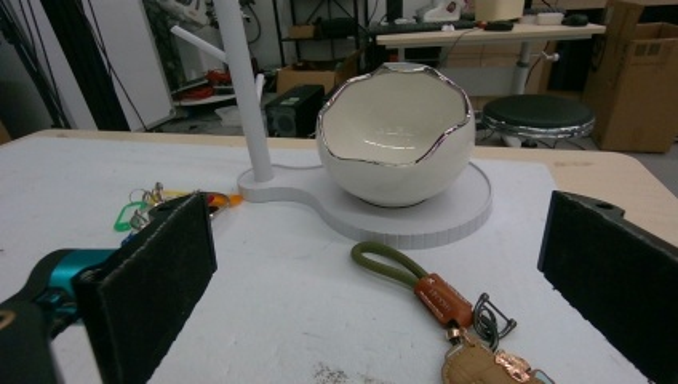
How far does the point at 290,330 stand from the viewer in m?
0.22

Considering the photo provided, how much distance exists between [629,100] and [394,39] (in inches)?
47.49

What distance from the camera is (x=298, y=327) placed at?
0.735ft

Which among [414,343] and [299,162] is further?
[299,162]

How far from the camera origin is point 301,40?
2.91 metres

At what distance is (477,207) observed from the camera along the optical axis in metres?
0.30

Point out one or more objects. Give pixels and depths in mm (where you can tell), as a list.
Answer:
- olive strap keychain (400, 271): 244 mm
- side peg (261, 84)
- white stand (472, 212): 297 mm
- white egg-shaped bowl (400, 136): 350 mm

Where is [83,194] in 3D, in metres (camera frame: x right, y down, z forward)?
(-0.295, 0.003, 0.399)

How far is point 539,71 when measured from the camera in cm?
212.7

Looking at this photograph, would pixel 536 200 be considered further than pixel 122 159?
No

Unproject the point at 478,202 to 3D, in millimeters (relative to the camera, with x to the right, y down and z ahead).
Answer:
(124, 10, 308)

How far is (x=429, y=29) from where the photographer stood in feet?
4.57

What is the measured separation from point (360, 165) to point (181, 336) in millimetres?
168

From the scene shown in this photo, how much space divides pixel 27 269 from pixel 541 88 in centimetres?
253.0

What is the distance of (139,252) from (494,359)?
18.9 cm

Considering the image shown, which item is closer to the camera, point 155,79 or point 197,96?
point 155,79

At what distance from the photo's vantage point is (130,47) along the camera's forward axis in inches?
85.44

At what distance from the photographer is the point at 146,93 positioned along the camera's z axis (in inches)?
91.40
